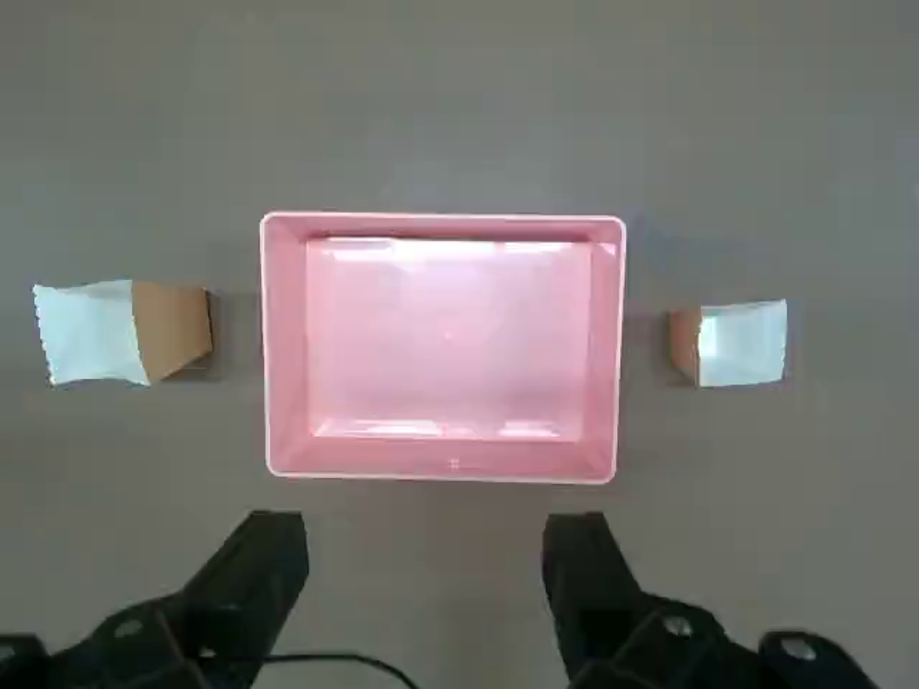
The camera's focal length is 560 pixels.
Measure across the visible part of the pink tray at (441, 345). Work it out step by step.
Physical size ≈ 32.2 cm
Edge pixels: (265, 343), (620, 350)
Size in the image = √((620 - 265)² + (350 - 343)²) = 355 px
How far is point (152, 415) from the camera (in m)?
0.610
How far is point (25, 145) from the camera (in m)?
0.581
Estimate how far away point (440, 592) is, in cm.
62.5
